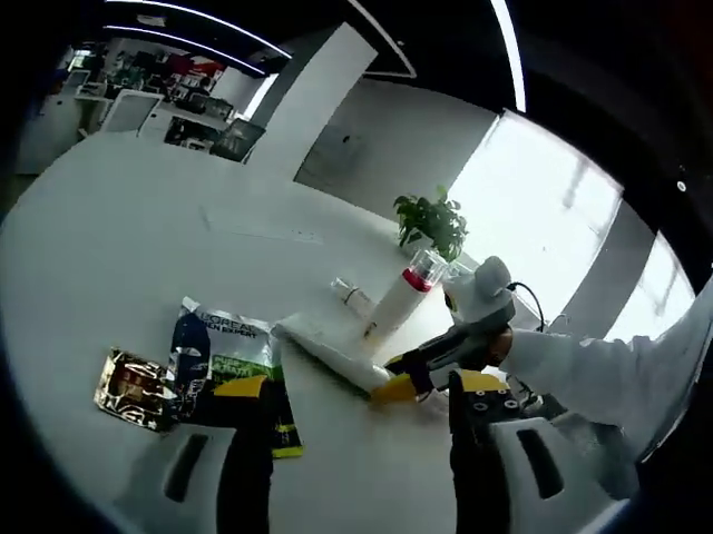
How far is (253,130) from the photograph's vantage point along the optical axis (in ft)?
5.354

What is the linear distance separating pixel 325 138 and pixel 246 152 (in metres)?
2.038

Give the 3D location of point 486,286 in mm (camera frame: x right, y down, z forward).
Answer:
(132, 21, 225)

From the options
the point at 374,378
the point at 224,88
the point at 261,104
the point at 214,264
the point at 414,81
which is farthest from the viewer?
the point at 224,88

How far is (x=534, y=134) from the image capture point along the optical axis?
1.828 metres

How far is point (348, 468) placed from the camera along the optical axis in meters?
0.153

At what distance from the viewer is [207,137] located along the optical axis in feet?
5.424

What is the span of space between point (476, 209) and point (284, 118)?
2.385 m

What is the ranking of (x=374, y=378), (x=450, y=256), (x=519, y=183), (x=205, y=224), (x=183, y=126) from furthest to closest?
(x=519, y=183)
(x=183, y=126)
(x=450, y=256)
(x=205, y=224)
(x=374, y=378)

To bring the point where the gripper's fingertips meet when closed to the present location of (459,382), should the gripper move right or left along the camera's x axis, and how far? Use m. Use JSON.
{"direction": "right", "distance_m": 0.048}

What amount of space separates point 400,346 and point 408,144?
2905 millimetres

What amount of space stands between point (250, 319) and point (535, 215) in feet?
8.571

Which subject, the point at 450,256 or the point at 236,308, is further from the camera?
the point at 450,256

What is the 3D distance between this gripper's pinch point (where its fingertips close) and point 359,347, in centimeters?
19.5

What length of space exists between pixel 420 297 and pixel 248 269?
250mm

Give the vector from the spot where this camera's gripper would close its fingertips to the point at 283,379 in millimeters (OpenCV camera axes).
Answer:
(-76, 63, 83)

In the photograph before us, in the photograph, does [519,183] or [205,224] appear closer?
[205,224]

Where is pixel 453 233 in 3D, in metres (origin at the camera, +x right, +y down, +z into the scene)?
(0.413, -0.152, 0.990)

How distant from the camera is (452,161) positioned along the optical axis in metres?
2.376

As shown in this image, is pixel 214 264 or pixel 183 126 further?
pixel 183 126

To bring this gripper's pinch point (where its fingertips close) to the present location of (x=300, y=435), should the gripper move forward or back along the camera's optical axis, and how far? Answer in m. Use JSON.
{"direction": "forward", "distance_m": 0.039}

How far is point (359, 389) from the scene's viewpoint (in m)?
0.252

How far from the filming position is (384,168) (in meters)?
2.841

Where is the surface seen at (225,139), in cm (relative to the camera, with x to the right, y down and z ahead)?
(-120.4, -112.8, 160.0)

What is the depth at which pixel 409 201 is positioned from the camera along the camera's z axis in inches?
39.90

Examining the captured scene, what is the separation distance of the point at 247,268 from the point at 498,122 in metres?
3.057

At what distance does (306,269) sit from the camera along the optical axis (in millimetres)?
430
